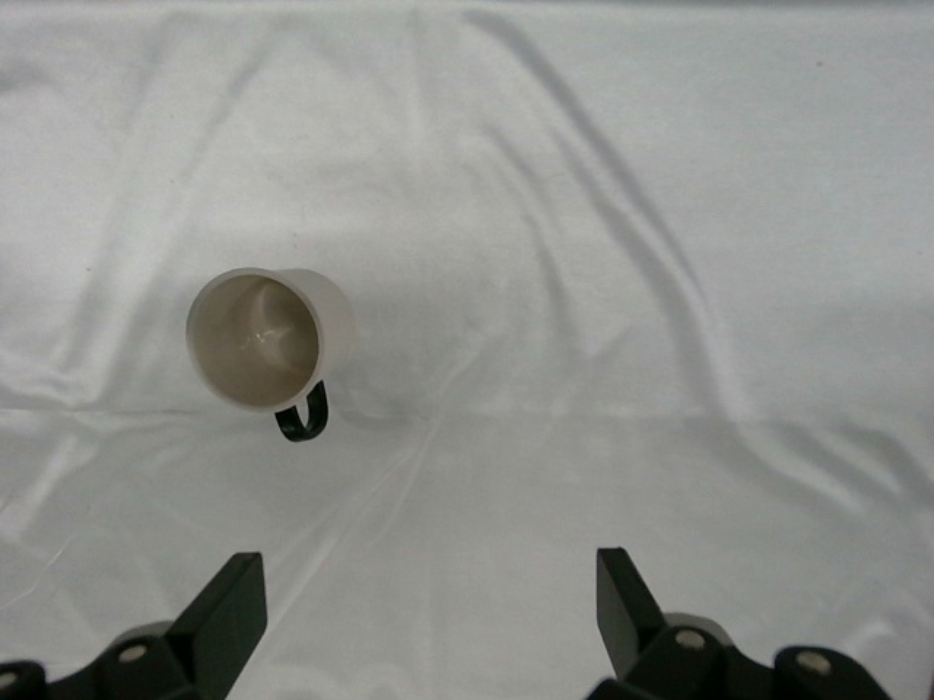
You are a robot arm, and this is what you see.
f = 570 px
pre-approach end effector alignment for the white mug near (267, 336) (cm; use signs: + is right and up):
-14, 4
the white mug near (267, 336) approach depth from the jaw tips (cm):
28
